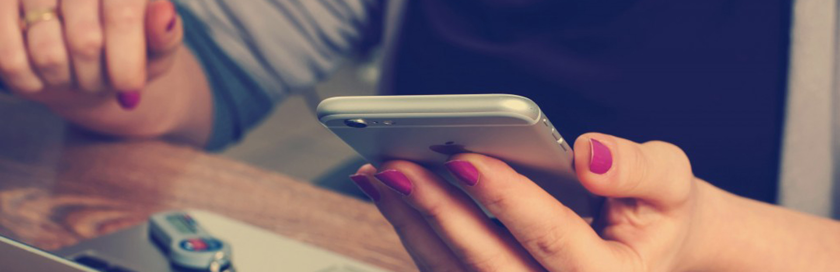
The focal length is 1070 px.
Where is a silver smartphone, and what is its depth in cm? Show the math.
Position in the image: (459, 134)
Opposite edges: (317, 107), (572, 157)
Size in the image = sqrt((572 - 317)^2 + (157 - 107)^2) = 260 px
Physical size ≈ 7.8 cm
Distance = focal length * physical size / size in the image = 1070 * 7.8 / 260 = 32.1 cm
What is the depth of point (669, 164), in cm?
35.6
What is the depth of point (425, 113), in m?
0.307
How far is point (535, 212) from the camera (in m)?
0.335
